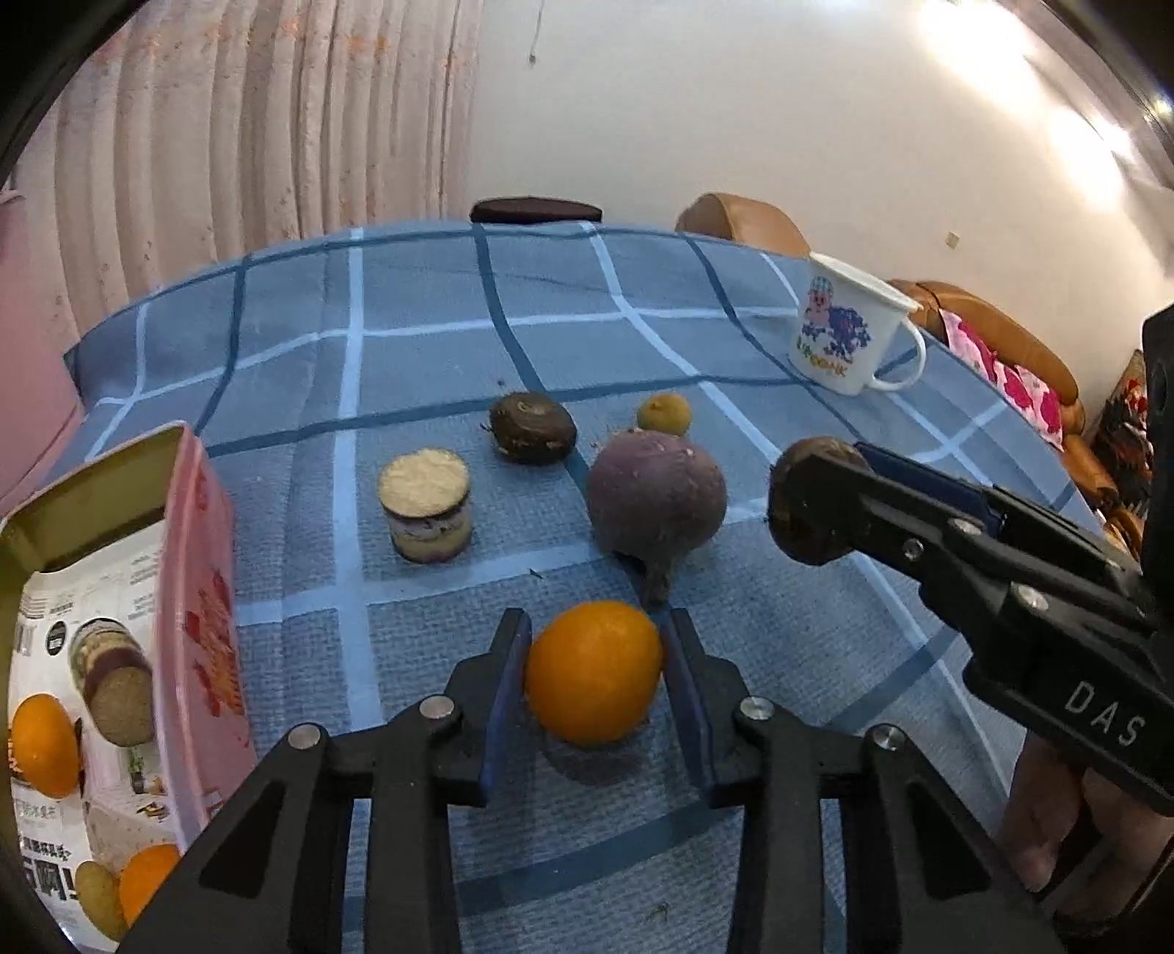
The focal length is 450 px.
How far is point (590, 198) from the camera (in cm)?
202.8
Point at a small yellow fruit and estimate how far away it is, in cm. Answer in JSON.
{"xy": [666, 412], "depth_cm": 21.5}
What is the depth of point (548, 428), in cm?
19.0
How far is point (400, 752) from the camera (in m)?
0.06
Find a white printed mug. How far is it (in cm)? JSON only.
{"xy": [850, 316], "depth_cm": 27.3}
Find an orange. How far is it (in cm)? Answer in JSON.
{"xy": [593, 671], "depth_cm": 9.9}
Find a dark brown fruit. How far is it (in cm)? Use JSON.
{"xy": [532, 428], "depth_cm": 18.7}
